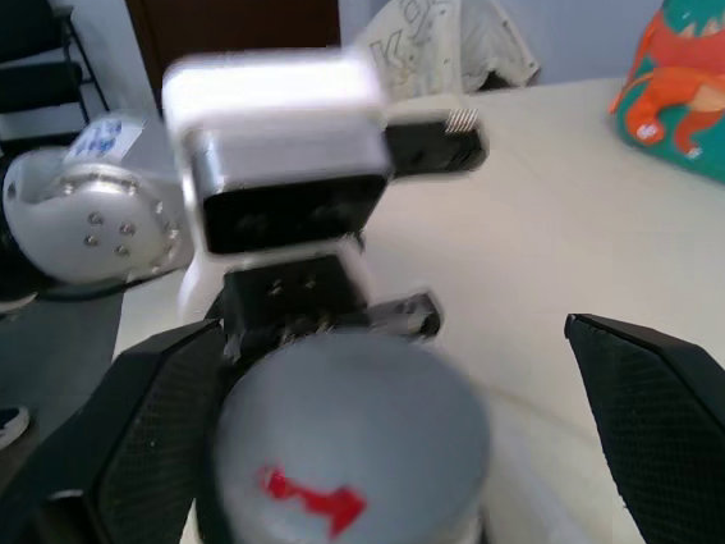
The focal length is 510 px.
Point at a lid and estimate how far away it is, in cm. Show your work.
Pixel: (354, 435)
Opposite edges: (215, 445), (489, 445)
Size in the image = 489 - 215 = 274 px
Real size ≈ 4.5 cm
Depth = focal length × real size / size in the image = 510 × 4.5 / 274 = 8.4 cm
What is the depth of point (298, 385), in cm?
8.8
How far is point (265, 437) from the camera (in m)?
0.081
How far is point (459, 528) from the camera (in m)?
0.074
